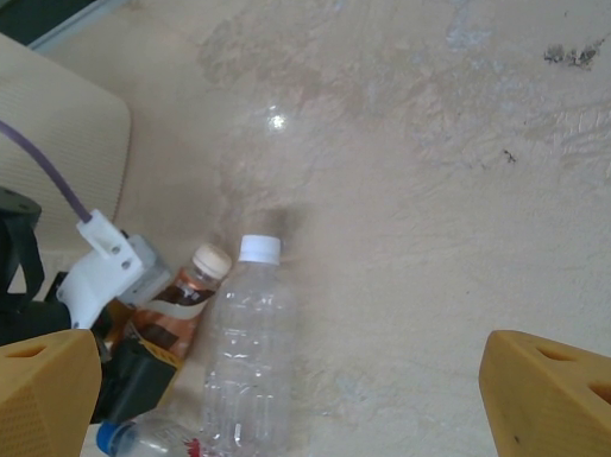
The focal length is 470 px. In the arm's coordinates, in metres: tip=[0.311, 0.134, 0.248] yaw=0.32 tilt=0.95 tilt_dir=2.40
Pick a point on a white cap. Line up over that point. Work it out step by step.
White cap: pixel (258, 248)
Going straight down, the gripper lands at: (515, 345)
Error right in the picture ~ -0.159 m
Error up in the picture ~ 0.067 m
Picture right, in the arm's axes = (cos(yaw), sin(yaw)) = (cos(0.32), sin(0.32)) = (0.949, 0.315)
Picture up, in the arm's axes = (-sin(yaw), cos(yaw)) = (-0.315, 0.949)
Move = error right * picture right + error up * picture up = -0.159 * (0.949, 0.315) + 0.067 * (-0.315, 0.949) = (-0.172, 0.013) m
Target = tip + move = (0.311, 0.134) + (-0.172, 0.013) = (0.139, 0.147) m
Length of the move = sqrt((-0.172)**2 + 0.013**2) = 0.172 m
Lined up before the move (within 0.02 m)? 0.172 >= 0.02, so no
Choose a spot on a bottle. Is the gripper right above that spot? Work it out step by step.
Bottle: pixel (247, 387)
Going straight down, the gripper lands at: (515, 345)
Error right in the picture ~ -0.176 m
Error up in the picture ~ -0.030 m
Picture right, in the arm's axes = (cos(yaw), sin(yaw)) = (cos(0.32), sin(0.32)) = (0.949, 0.315)
Picture up, in the arm's axes = (-sin(yaw), cos(yaw)) = (-0.315, 0.949)
Move = error right * picture right + error up * picture up = -0.176 * (0.949, 0.315) + (-0.030) * (-0.315, 0.949) = (-0.158, -0.084) m
Target = tip + move = (0.311, 0.134) + (-0.158, -0.084) = (0.153, 0.050) m
Length of the move = sqrt((-0.158)**2 + (-0.084)**2) = 0.179 m
Lined up (within 0.02 m)? 0.179 >= 0.02, so no
